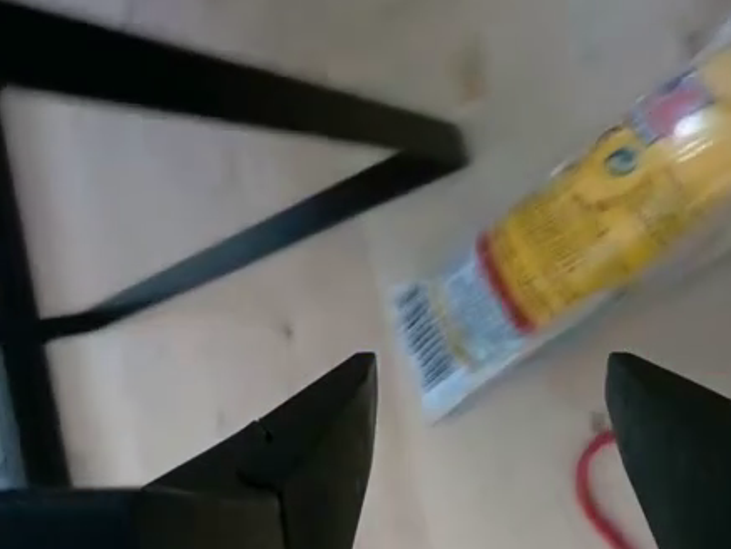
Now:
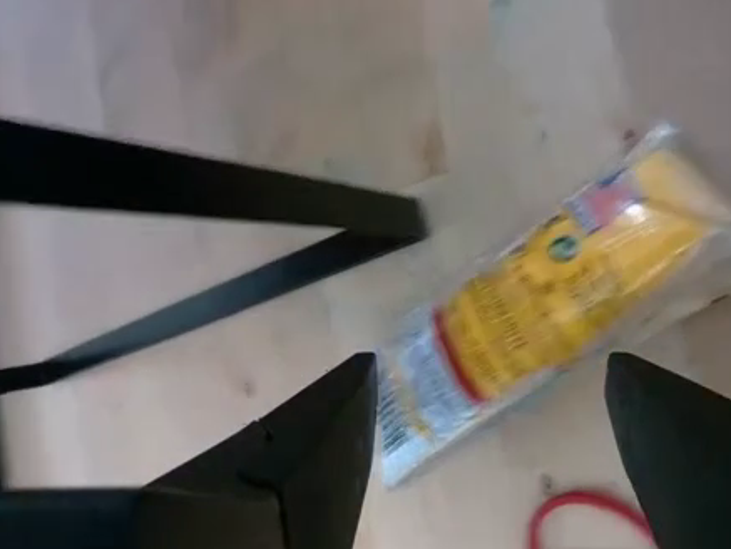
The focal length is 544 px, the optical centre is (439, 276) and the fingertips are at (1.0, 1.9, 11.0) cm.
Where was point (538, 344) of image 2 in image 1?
[592, 266]
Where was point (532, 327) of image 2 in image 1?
[586, 248]
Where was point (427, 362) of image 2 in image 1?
[471, 291]
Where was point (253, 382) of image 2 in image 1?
[293, 325]
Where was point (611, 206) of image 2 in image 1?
[675, 112]
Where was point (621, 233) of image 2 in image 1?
[686, 141]
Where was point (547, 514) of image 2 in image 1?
[597, 452]
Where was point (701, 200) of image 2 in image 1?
out of view
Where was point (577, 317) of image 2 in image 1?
[636, 235]
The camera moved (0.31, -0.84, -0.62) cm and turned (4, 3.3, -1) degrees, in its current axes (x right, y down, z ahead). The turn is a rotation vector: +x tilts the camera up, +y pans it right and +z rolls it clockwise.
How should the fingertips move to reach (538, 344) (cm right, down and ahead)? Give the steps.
Match in image 1: (592, 266)
Lens distortion: small
Corrected for the turn = (592, 266) rotated by (-4, -3.3, 1) degrees = (559, 306)
Disparity in y = 306 - 344 = -38 px
Pixels from centre = 306 - 276 = 30 px
Depth = (focal length · move down - pixels from centre · move ahead) / disparity = (544 · (-0.84) - 30 · (-0.62)) / (-38) = (-456.96 - (-18.6)) / (-38) = -438.36 / (-38) = 11.5 cm
Right of the camera = (x - centre x) · depth / focal length = (538 - 439) · 11.5 / 544 = 2.1 cm
Down from the camera = (y - centre y) · depth / focal length = (344 - 276) · 11.5 / 544 = 1.4 cm
From the fingertips = (right, down, depth) - fingertips = (2.1, 1.4, 11.5) - (1.0, 1.9, 11.0) = (1.1, -0.5, 0.5) cm
Is that point where the fingertips would close? maybe
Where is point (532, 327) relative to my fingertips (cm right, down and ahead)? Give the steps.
Match in image 1: (586, 248)
Lens distortion: small
Corrected for the turn = (586, 248) rotated by (-4, -3.3, 1) degrees = (553, 288)
Disparity in y = 288 - 327 = -39 px
Pixels from centre = 288 - 276 = 12 px
Depth = (focal length · move down - pixels from centre · move ahead) / disparity = (544 · (-0.84) - 12 · (-0.62)) / (-39) = (-456.96 - (-7.44)) / (-39) = -449.52 / (-39) = 11.5 cm
Right of the camera = (x - centre x) · depth / focal length = (532 - 439) · 11.5 / 544 = 2.0 cm
Down from the camera = (y - centre y) · depth / focal length = (327 - 276) · 11.5 / 544 = 1.1 cm
From the fingertips = (right, down, depth) - fingertips = (2.0, 1.1, 11.5) - (1.0, 1.9, 11.0) = (1.0, -0.8, 0.5) cm
Is that point where the fingertips would close? maybe
